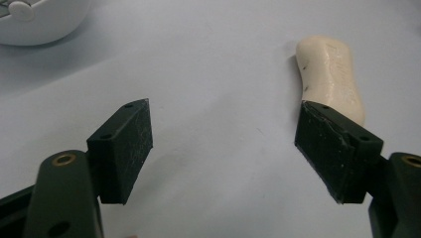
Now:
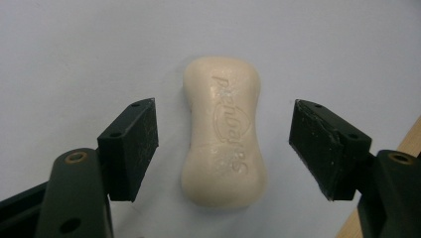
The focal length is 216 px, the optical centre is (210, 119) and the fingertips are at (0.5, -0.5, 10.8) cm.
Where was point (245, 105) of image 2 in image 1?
[348, 65]
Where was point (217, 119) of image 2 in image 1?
[332, 68]
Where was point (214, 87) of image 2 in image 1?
[328, 50]
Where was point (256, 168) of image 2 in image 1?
[361, 105]
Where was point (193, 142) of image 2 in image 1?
[310, 84]
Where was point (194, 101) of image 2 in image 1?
[310, 59]
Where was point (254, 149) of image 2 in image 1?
[357, 93]
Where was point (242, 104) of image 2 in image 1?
[347, 64]
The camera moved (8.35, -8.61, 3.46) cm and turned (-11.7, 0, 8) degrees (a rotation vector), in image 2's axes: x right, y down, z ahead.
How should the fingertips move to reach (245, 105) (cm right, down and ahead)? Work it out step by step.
In image 1: (348, 65)
Lens distortion: small
Without the rotation = (348, 65) rotated by (11.7, 0, -8) degrees = (347, -6)
Parallax in y = -6 - 105 = -111 px
Pixels from centre = -6 - 119 = -125 px
Depth = (focal length · move down - pixels from centre · move ahead) / parallax = (216 · (-8.61) - (-125) · 3.46) / (-111) = (-1859.76 - (-432.5)) / (-111) = -1427.26 / (-111) = 12.9 cm
Right of the camera = (x - centre x) · depth / focal length = (245 - 210) · 12.9 / 216 = 2.1 cm
Down from the camera = (y - centre y) · depth / focal length = (105 - 119) · 12.9 / 216 = -0.8 cm
Offset = (right, down, depth) - fingertips = (2.1, -0.8, 12.9) - (0.5, -0.5, 10.8) = (1.6, -0.3, 2.1) cm
Is that point where the fingertips would close? no
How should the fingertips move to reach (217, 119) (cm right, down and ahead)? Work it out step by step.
In image 1: (332, 68)
Lens distortion: small
Without the rotation = (332, 68) rotated by (11.7, 0, -8) degrees = (330, 0)
Parallax in y = 0 - 119 = -119 px
Pixels from centre = 0 - 119 = -119 px
Depth = (focal length · move down - pixels from centre · move ahead) / parallax = (216 · (-8.61) - (-119) · 3.46) / (-119) = (-1859.76 - (-411.74)) / (-119) = -1448.02 / (-119) = 12.2 cm
Right of the camera = (x - centre x) · depth / focal length = (217 - 210) · 12.2 / 216 = 0.4 cm
Down from the camera = (y - centre y) · depth / focal length = (119 - 119) · 12.2 / 216 = 0.0 cm
Offset = (right, down, depth) - fingertips = (0.4, 0.0, 12.2) - (0.5, -0.5, 10.8) = (-0.1, 0.5, 1.4) cm
Is that point where the fingertips would close? maybe
